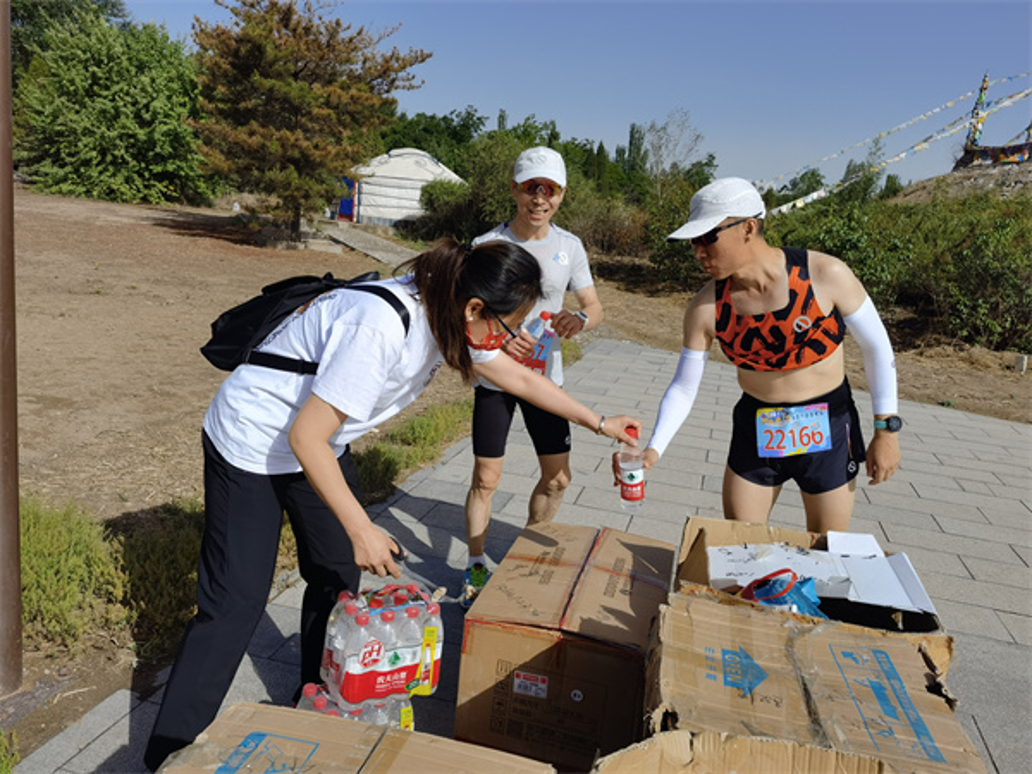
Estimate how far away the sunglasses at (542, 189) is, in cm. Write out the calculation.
Endpoints: (517, 185), (562, 191)
Physical span ≈ 15.4 cm
Span in pixels = √((562 - 517)² + (191 - 185)²) = 45 px
Focal length ≈ 800 px
Distance = focal length × physical span / span in pixels = 800 × 15.4 / 45 = 273.8 cm
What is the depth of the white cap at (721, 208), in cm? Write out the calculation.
Endpoints: (667, 237), (765, 209)
Physical span ≈ 25.0 cm
Span in pixels = √((765 - 667)² + (237 - 209)²) = 102 px
Distance = focal length × physical span / span in pixels = 800 × 25.0 / 102 = 196.1 cm
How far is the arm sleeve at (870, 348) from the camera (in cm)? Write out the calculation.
Endpoints: (861, 304), (897, 414)
Physical span ≈ 28.7 cm
Span in pixels = √((897 - 861)² + (414 - 304)²) = 116 px
Distance = focal length × physical span / span in pixels = 800 × 28.7 / 116 = 197.9 cm
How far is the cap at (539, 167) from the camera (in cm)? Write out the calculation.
Endpoints: (513, 169), (566, 169)
Physical span ≈ 17.8 cm
Span in pixels = 566 - 513 = 53 px
Distance = focal length × physical span / span in pixels = 800 × 17.8 / 53 = 268.7 cm
